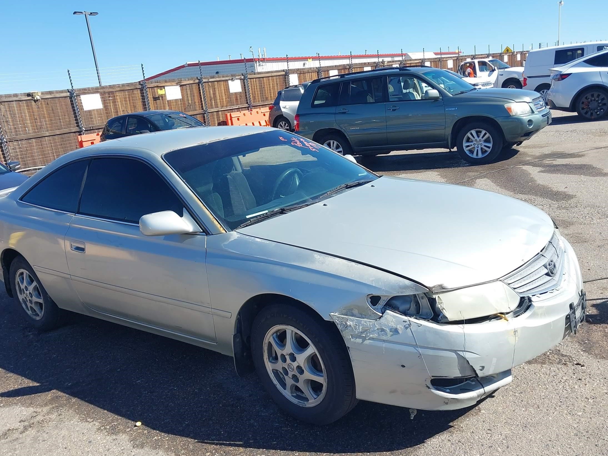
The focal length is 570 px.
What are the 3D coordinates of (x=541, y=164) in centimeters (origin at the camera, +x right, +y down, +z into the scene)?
(415, -111, 1017)

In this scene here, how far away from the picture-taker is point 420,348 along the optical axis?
2784 millimetres

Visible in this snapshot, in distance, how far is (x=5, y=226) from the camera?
5.05 meters

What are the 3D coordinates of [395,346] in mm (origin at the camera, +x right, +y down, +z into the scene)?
(451, 583, 2824)

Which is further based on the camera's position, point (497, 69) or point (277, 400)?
point (497, 69)

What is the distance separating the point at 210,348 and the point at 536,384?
203 centimetres

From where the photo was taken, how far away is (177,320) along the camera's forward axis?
3820mm

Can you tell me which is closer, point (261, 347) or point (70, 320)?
point (261, 347)

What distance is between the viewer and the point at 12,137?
60.3 feet

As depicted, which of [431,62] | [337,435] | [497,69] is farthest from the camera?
[431,62]

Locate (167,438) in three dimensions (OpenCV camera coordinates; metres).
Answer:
(-0.80, 1.23, 3.33)

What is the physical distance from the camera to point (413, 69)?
442 inches

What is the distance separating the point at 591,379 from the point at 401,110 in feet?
26.9

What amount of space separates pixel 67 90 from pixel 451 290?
20.2 m

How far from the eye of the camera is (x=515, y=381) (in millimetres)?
3528

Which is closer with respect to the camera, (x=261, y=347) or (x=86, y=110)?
(x=261, y=347)

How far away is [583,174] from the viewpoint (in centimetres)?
902

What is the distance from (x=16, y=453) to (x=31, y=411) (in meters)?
0.48

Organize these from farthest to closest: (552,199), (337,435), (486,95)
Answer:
(486,95) → (552,199) → (337,435)

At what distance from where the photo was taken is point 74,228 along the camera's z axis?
14.4 ft

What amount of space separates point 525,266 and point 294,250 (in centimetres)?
126

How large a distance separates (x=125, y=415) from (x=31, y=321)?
205 centimetres

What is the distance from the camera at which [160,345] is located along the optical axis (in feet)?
15.2
